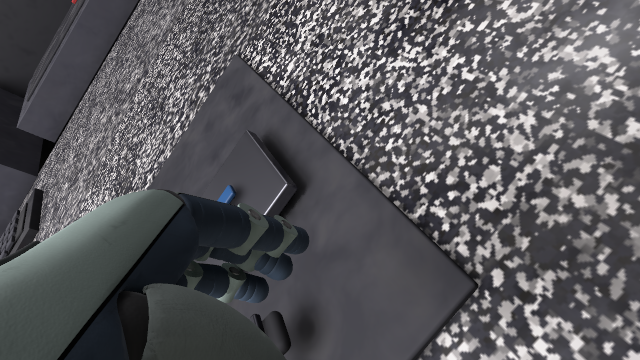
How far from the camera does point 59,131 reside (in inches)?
49.53

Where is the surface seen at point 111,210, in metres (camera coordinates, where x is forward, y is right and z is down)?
(0.097, -0.046, 0.007)

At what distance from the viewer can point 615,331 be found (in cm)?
17.3

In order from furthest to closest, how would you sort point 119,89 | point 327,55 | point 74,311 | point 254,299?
point 119,89
point 327,55
point 254,299
point 74,311

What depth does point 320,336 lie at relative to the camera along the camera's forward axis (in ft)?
0.89

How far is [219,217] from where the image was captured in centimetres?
13.3

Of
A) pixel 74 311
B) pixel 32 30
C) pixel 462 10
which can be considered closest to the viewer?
pixel 74 311

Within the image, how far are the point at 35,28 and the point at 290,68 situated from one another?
1.55m

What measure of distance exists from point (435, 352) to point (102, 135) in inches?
33.90

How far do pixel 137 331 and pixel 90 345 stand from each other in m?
0.01

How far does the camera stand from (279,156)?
38.3cm

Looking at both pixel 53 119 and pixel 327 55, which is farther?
pixel 53 119

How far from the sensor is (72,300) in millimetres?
66

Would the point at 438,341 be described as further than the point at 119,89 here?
No

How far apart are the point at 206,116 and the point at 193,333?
48.5cm

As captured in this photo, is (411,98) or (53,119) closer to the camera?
(411,98)

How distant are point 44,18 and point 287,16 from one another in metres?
1.48

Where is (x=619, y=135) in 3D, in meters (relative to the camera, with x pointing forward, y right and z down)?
(0.200, 0.137, -0.020)

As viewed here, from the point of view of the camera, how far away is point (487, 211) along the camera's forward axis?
0.23 meters

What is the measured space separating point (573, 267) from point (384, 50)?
0.22 m

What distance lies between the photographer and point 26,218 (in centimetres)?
102.6

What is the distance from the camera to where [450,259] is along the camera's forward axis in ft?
0.76

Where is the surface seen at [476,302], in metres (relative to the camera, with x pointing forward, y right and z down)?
(0.217, 0.078, 0.061)
